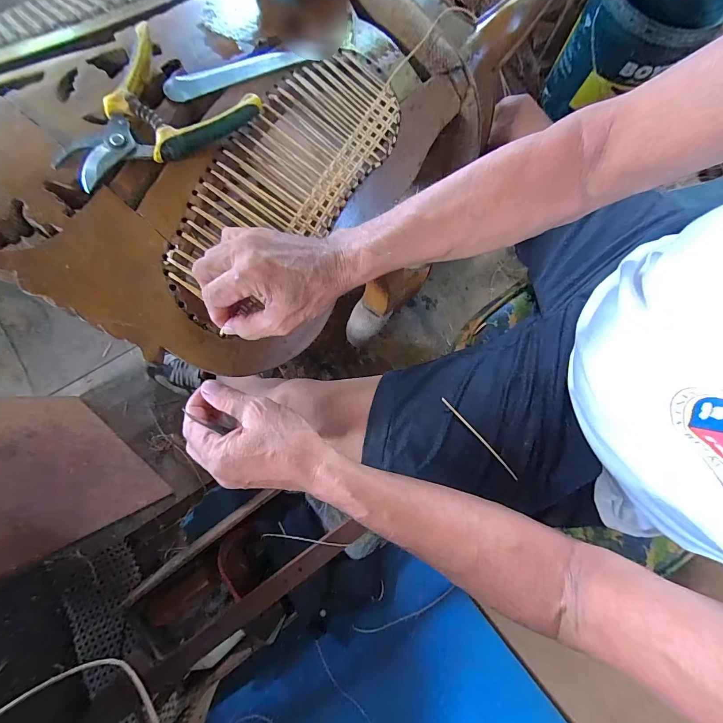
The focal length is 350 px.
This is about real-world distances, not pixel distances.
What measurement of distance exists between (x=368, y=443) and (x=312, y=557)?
0.298m

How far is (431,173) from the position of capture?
516 millimetres

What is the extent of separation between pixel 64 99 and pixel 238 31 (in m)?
0.197

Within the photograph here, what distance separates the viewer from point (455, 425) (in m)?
0.401

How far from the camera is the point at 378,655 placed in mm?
574

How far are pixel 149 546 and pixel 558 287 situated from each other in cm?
96.2

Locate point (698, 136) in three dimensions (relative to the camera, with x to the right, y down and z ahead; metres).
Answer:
(0.211, -0.140, 0.224)

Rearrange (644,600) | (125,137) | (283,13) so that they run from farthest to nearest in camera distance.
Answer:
(283,13), (125,137), (644,600)

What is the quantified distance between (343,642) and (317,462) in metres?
0.540

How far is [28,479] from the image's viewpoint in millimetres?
565

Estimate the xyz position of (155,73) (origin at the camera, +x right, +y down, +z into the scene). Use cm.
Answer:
(-21.2, -29.6, 35.9)

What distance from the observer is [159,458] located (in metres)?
0.813

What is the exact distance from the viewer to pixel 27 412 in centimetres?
67.2

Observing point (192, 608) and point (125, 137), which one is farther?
point (192, 608)

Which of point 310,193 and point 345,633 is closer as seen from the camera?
point 310,193

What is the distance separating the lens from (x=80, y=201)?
314 mm

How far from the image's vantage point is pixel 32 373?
848 millimetres

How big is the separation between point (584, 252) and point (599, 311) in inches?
6.16

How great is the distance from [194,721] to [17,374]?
2.897 ft

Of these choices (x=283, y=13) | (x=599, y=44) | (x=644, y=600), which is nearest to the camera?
(x=644, y=600)

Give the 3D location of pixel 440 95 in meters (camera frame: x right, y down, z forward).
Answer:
(0.105, -0.353, 0.472)

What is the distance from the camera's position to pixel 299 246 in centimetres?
30.1

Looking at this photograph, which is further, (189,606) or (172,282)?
(189,606)
